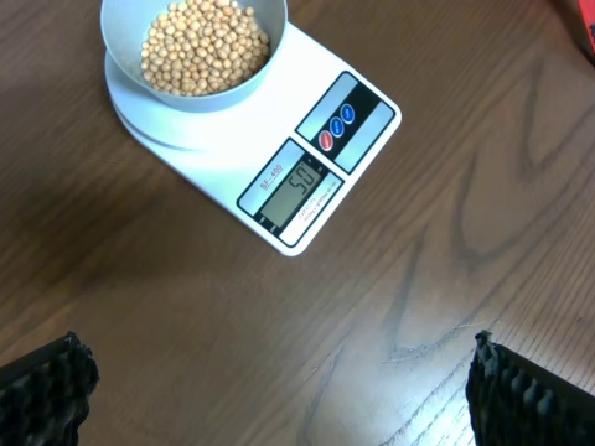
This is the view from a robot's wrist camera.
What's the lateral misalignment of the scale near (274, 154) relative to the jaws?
Left 0.007 m
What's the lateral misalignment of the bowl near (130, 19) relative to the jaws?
Left 0.106 m
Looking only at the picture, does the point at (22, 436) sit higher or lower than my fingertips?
Lower
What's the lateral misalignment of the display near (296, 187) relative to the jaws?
Right 0.010 m
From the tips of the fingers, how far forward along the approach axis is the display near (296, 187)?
0.217 m
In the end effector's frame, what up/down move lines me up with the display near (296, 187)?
Down 0.038 m
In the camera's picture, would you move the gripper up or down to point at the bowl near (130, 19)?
Up
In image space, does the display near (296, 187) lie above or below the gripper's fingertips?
Above
